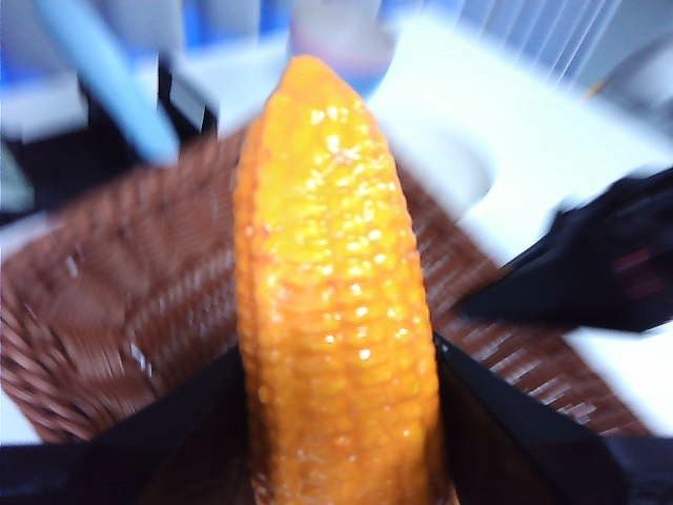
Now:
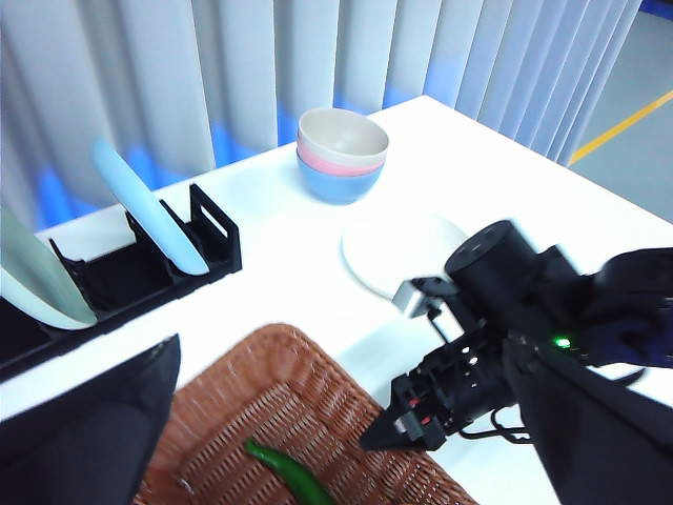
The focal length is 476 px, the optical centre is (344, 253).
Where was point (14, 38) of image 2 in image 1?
out of view
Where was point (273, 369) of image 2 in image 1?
hidden
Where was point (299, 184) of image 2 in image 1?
hidden
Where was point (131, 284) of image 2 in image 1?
[82, 166]
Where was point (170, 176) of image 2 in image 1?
[133, 51]
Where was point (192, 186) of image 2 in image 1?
[161, 54]
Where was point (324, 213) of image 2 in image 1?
hidden
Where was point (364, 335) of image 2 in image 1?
hidden
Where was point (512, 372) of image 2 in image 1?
on the gripper
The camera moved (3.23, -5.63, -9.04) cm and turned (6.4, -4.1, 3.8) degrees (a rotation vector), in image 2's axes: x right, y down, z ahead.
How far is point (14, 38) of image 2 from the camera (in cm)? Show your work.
In image 1: out of view, so can't triangulate
Depth by eye ≈ 55.3 cm
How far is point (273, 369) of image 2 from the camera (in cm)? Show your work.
In image 1: hidden, so can't triangulate
Depth by eye ≈ 50.9 cm
